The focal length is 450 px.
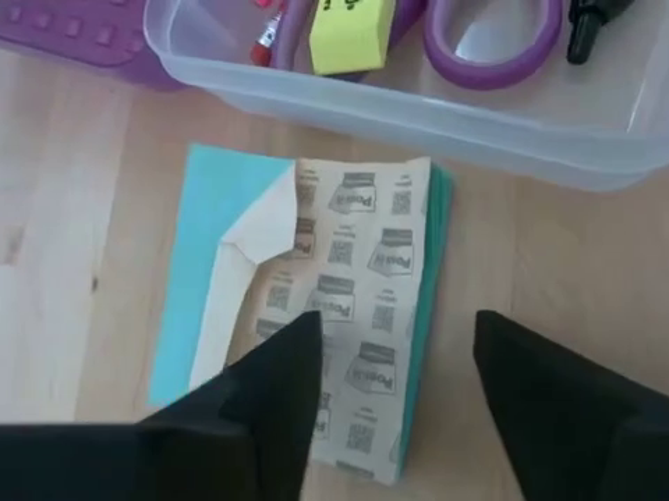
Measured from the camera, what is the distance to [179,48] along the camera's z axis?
0.128 m

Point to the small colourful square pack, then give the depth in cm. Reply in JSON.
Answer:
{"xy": [328, 313], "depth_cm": 10.9}

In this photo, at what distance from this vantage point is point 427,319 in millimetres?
103

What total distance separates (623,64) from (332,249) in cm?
7.9

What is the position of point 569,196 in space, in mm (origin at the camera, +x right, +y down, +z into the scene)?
(53, -12, 99)

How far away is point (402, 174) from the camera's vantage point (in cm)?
10.8

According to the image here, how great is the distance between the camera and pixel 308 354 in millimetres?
89

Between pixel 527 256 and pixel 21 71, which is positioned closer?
pixel 527 256

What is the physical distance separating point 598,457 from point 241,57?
13.8 centimetres

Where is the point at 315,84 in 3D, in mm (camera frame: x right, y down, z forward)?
(-4, -37, 100)

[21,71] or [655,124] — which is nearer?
[655,124]

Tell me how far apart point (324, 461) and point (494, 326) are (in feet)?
0.165

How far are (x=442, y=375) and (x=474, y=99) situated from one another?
0.067 m

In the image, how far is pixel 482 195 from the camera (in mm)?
107

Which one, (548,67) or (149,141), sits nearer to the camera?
(548,67)

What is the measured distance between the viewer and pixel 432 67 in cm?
11.5

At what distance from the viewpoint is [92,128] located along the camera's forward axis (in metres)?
0.173

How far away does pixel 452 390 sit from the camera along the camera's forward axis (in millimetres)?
103
